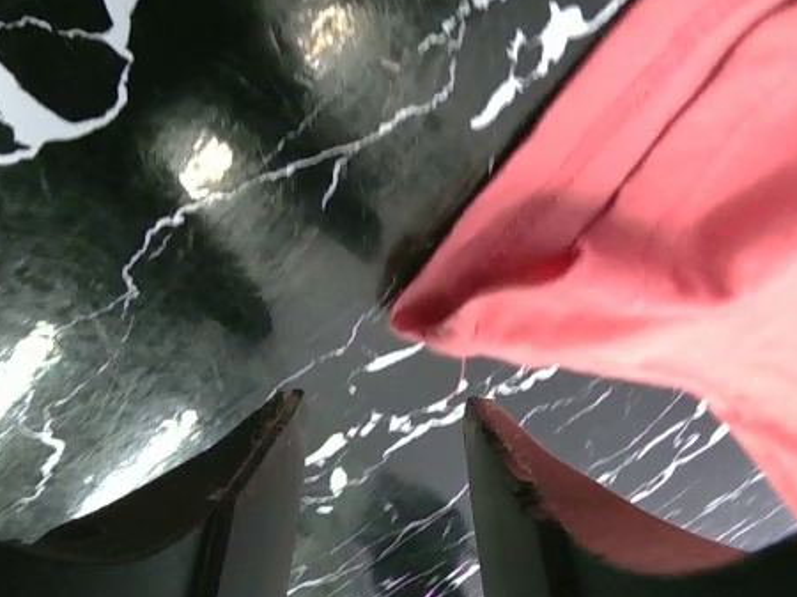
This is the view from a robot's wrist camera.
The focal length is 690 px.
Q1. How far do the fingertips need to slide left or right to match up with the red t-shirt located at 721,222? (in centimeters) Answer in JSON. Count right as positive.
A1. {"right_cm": 8.1}

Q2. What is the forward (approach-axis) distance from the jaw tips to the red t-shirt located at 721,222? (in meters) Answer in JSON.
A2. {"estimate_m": 0.046}

